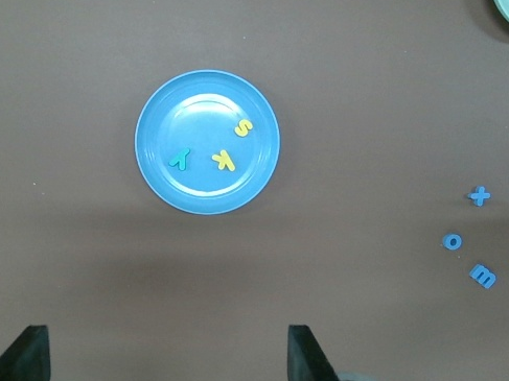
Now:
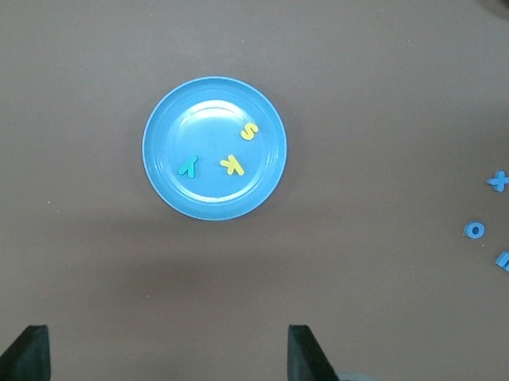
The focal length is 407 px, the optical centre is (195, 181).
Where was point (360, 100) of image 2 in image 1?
[354, 106]
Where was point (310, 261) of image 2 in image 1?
[293, 261]
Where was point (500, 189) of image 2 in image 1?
[479, 203]
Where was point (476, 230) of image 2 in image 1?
[453, 241]
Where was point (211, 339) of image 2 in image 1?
[189, 333]
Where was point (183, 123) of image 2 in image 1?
[177, 115]
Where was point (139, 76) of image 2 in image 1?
[137, 63]
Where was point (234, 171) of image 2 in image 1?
[225, 167]
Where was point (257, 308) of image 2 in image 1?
[237, 305]
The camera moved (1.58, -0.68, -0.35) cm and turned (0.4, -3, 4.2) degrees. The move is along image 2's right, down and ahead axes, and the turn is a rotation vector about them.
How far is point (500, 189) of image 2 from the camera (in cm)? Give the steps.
Match in image 1: (479, 203)
Lens distortion: small
Corrected for the turn = (479, 203) rotated by (-0.4, 3, -4.2) degrees = (513, 184)
Parallax in x = 513 - 500 = 13 px
Pixels from centre = 513 - 195 = 318 px
Depth = (focal length × move right - pixels from centre × move ahead) / parallax = (407 × 1.58 - 318 × (-0.35)) / 13 = (643.06 - (-111.3)) / 13 = 754.36 / 13 = 58.0 cm
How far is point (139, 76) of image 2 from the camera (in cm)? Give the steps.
Match in image 1: (137, 63)
Lens distortion: small
Corrected for the turn = (137, 63) rotated by (-0.4, 3, -4.2) degrees = (150, 71)
Parallax in x = 150 - 139 = 11 px
Pixels from centre = 150 - 195 = -45 px
Depth = (focal length × move right - pixels from centre × move ahead) / parallax = (407 × 1.58 - (-45) × (-0.35)) / 11 = (643.06 - 15.75) / 11 = 627.31 / 11 = 57.0 cm
